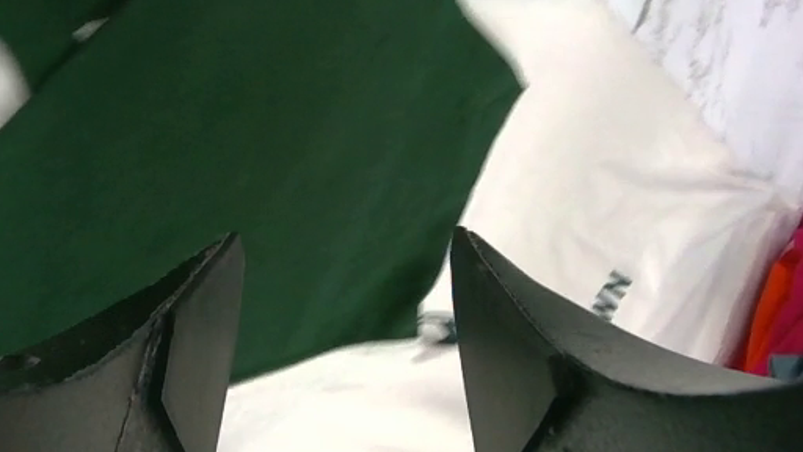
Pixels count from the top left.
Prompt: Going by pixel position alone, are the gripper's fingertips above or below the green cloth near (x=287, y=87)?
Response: Below.

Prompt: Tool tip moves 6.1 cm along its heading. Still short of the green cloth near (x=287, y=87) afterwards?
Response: Yes.

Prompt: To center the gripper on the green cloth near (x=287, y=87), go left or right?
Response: Left.

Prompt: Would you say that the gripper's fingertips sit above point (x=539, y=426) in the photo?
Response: Yes.

